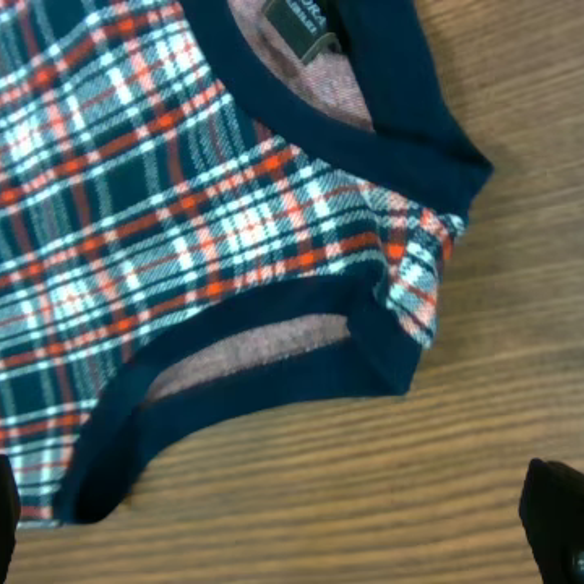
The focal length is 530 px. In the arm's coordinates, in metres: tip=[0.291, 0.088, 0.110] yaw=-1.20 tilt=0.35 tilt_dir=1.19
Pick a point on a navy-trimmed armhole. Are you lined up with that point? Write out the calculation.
Navy-trimmed armhole: at (339, 375)
Going straight down, the gripper lands at: (352, 340)
Error right in the image ~ -0.007 m
Error up in the image ~ -0.021 m
Image right, in the arm's axes = (cos(yaw), sin(yaw)) = (cos(-1.20), sin(-1.20)) = (0.362, -0.932)
Image up, in the arm's axes = (-sin(yaw), cos(yaw)) = (0.932, 0.362)
Move = error right * image right + error up * image up = -0.007 * (0.362, -0.932) + (-0.021) * (0.932, 0.362) = (-0.022, -0.001) m
New position = tip + move = (0.291, 0.088) + (-0.022, -0.001) = (0.269, 0.087) m
Length of the move = sqrt((-0.022)**2 + (-0.001)**2) = 0.022 m
Lined up (within 0.02 m)? 0.022 >= 0.02, so no
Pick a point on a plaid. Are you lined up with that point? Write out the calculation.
Plaid: at (36, 193)
Going straight down, the gripper lands at: (352, 340)
Error right in the image ~ -0.148 m
Error up in the image ~ 0.049 m
Image right, in the arm's axes = (cos(yaw), sin(yaw)) = (cos(-1.20), sin(-1.20)) = (0.362, -0.932)
Image up, in the arm's axes = (-sin(yaw), cos(yaw)) = (0.932, 0.362)
Move = error right * image right + error up * image up = -0.148 * (0.362, -0.932) + 0.049 * (0.932, 0.362) = (-0.008, 0.156) m
New position = tip + move = (0.291, 0.088) + (-0.008, 0.156) = (0.283, 0.244) m
Length of the move = sqrt((-0.008)**2 + 0.156**2) = 0.156 m
Lined up (within 0.02 m)? 0.156 >= 0.02, so no
